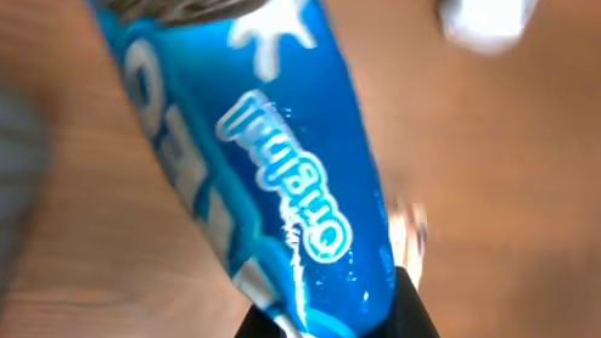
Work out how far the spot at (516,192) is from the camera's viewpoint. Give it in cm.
53.5
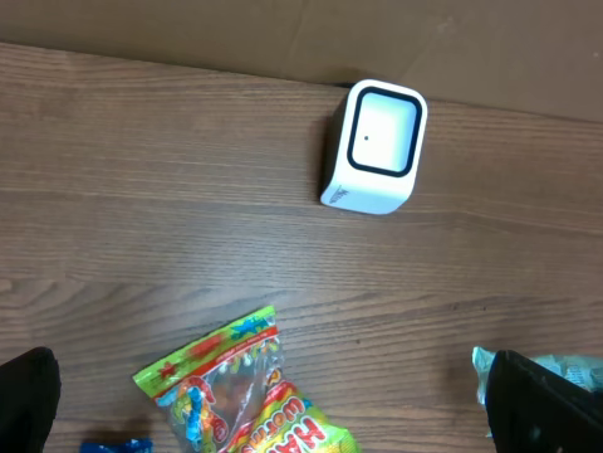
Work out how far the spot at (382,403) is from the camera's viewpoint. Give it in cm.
43.4
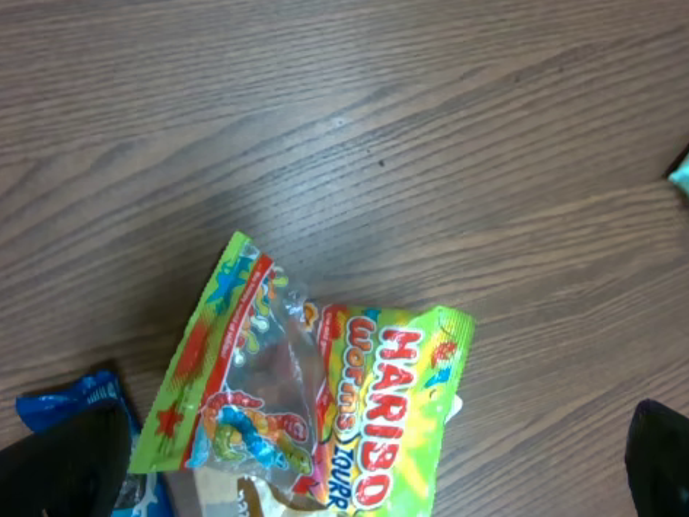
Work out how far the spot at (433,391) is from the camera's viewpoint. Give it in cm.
28.0
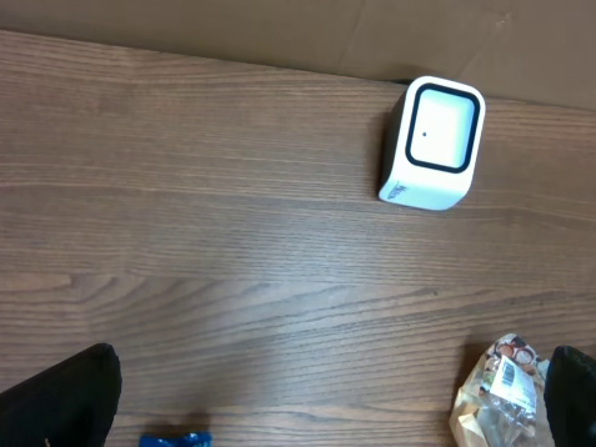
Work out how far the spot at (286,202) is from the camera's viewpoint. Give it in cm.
44.7
